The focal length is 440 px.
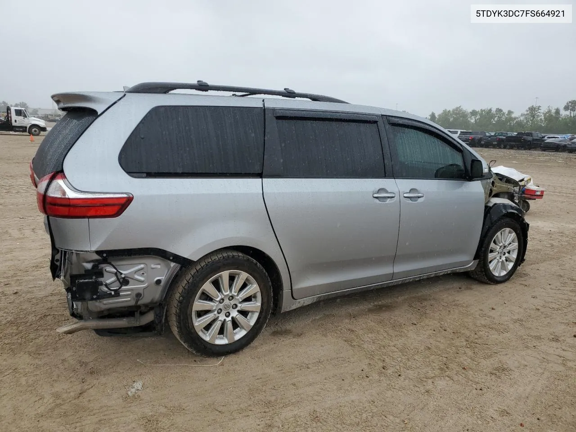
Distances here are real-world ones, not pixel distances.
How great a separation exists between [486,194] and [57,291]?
4375 mm

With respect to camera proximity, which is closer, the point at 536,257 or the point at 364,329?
the point at 364,329

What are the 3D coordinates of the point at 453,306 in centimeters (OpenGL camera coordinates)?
(157, -86, -413)

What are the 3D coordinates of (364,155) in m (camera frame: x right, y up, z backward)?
(0.64, 0.50, -3.63)

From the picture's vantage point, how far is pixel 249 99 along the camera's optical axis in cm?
324

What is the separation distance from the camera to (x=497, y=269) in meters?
4.72

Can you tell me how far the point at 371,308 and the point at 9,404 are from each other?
2835 mm

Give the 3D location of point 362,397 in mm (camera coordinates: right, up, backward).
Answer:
(459, -1124, -2709)

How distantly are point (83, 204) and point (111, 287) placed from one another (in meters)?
0.53

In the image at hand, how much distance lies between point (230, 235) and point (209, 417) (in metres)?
1.12

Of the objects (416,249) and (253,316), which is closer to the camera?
(253,316)

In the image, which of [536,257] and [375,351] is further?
[536,257]

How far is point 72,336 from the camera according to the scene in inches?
132

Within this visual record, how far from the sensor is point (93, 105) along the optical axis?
279cm

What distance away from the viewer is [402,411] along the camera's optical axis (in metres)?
2.58

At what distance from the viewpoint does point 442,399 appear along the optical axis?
2.69 meters

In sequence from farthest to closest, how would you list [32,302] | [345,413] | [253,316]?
[32,302], [253,316], [345,413]

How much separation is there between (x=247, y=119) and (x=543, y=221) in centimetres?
727

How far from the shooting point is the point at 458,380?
2912mm

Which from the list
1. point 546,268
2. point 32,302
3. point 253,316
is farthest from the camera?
point 546,268

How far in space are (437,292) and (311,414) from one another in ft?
8.01

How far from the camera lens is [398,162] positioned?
3.81 m

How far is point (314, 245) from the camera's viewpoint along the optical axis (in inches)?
131
